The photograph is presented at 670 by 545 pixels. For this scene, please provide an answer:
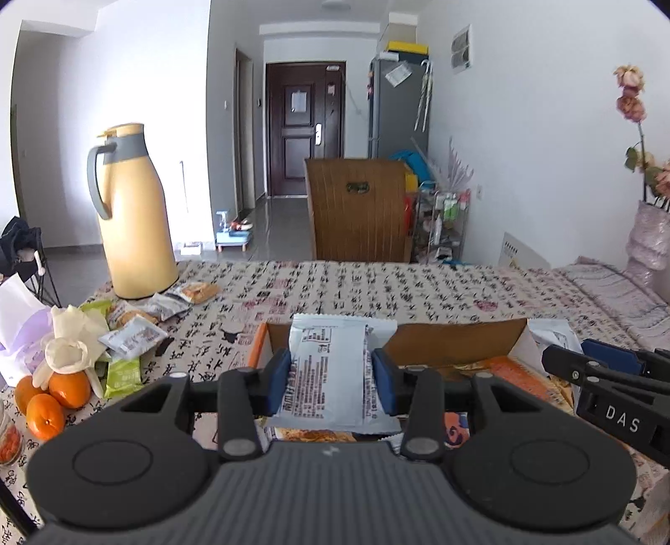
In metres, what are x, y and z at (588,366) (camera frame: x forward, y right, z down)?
(0.128, 0.145, 0.049)

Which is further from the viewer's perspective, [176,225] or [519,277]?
[176,225]

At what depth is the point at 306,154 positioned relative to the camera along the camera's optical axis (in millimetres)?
4500

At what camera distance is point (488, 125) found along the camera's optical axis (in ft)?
5.18

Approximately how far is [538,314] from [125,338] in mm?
661

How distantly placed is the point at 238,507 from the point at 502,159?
1877mm

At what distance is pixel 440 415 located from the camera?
2.74 inches

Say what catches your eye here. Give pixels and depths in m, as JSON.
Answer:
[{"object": "printed tablecloth", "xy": [377, 289], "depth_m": 0.561}]

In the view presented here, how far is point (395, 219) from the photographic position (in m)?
1.20

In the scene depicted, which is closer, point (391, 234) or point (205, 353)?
point (205, 353)

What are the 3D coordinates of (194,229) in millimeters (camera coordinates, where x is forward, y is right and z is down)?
(2671, -1263, -454)

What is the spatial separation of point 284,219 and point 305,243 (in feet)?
2.70

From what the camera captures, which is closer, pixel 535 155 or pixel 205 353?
pixel 205 353

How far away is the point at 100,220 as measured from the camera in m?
0.44

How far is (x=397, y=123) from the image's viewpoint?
2721 millimetres

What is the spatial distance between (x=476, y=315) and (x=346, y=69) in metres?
4.65

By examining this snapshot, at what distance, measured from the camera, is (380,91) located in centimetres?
258.2

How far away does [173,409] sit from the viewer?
6.9 cm
